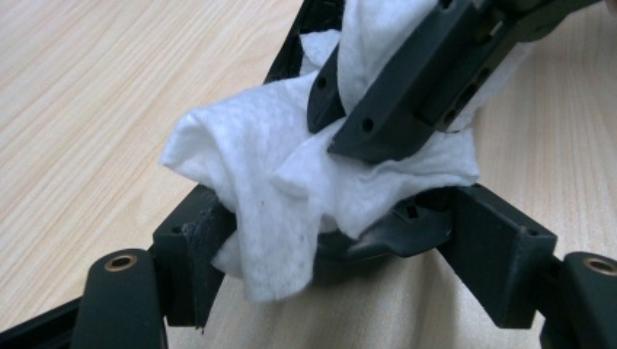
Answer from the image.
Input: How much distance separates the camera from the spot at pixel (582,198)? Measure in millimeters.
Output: Around 114 mm
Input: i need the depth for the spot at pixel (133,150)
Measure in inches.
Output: Around 6.2 in
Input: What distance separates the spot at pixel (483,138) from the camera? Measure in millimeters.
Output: Around 133 mm
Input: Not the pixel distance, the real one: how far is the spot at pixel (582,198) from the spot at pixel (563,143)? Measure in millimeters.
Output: Around 25 mm
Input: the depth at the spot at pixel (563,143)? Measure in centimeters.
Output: Around 12.7 cm
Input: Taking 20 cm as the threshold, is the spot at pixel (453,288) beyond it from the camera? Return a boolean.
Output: False
